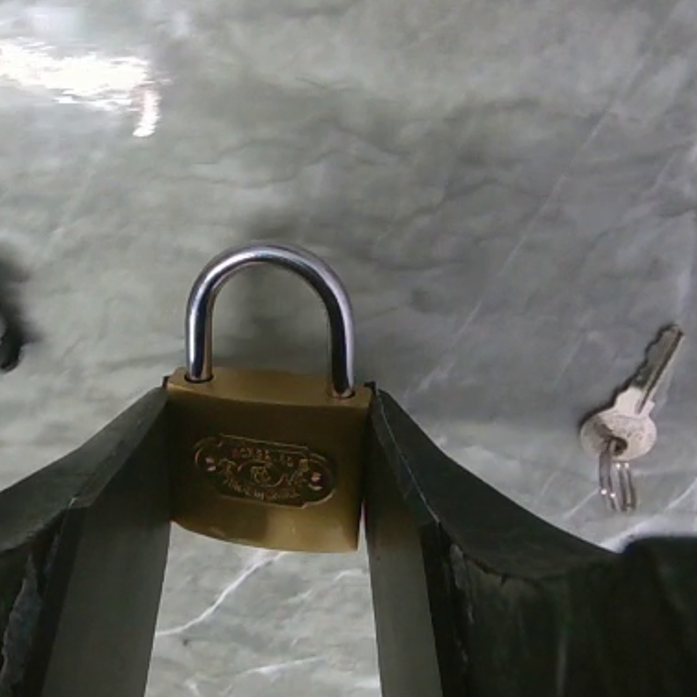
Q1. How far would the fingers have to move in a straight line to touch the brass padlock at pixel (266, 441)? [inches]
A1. 0.7in from the fingertips.

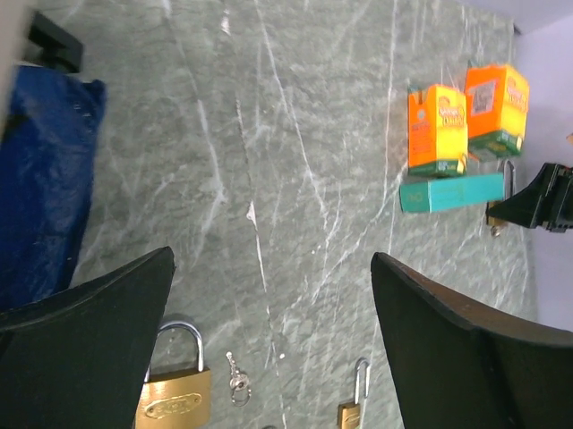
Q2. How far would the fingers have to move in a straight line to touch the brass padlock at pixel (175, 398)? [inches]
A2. 9.3in from the fingertips.

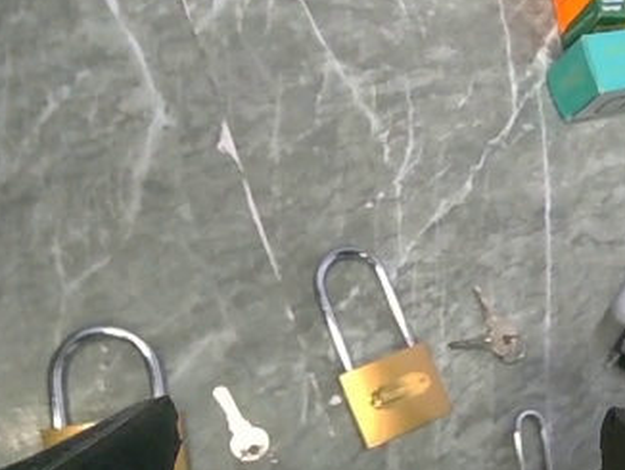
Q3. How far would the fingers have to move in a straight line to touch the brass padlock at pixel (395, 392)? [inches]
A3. 11.1in from the fingertips.

